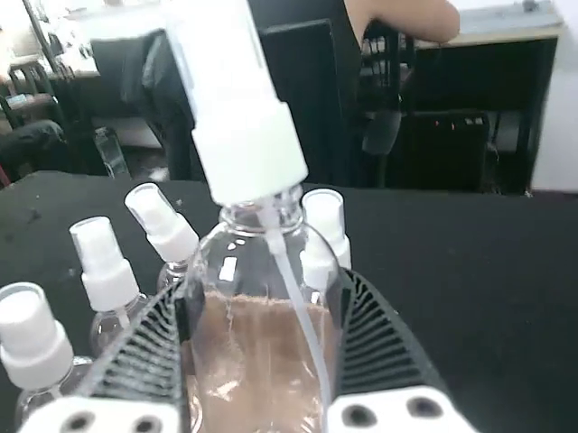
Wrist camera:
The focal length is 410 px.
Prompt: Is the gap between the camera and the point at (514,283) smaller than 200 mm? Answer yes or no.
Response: no

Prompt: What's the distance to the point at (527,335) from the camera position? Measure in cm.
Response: The point at (527,335) sits about 26.1 cm away.

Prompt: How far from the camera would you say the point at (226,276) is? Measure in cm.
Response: 10.9 cm, roughly.

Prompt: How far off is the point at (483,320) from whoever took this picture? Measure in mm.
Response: 275 mm from the camera.

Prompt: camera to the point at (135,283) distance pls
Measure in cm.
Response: 19.5 cm.

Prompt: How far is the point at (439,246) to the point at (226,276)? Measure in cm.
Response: ~27.3 cm

